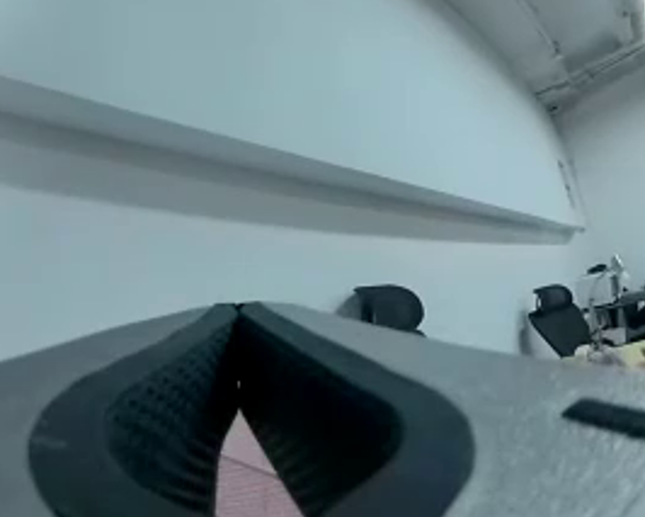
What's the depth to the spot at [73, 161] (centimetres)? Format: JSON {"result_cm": 64.0}
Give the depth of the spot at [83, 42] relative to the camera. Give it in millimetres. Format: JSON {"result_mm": 519}
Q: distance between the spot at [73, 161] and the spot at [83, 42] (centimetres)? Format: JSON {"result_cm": 25.9}
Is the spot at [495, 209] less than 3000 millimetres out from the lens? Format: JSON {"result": true}
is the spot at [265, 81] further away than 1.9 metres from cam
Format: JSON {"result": false}
